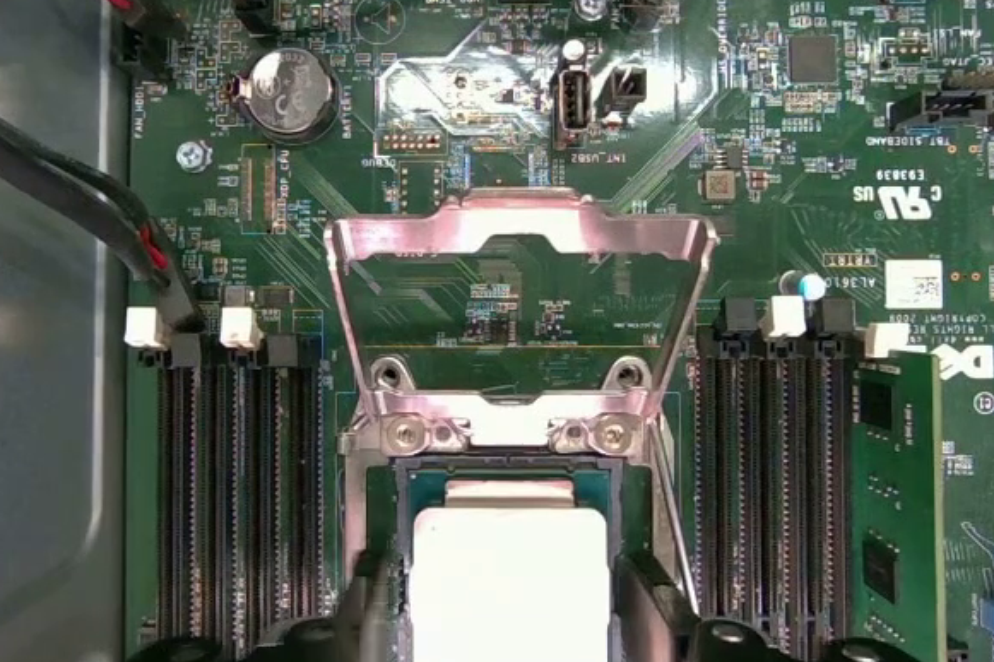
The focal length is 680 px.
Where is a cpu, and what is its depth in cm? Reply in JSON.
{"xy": [507, 592], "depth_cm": 14.8}
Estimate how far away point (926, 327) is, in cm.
15.6
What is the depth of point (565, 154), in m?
0.159
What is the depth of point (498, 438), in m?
0.151
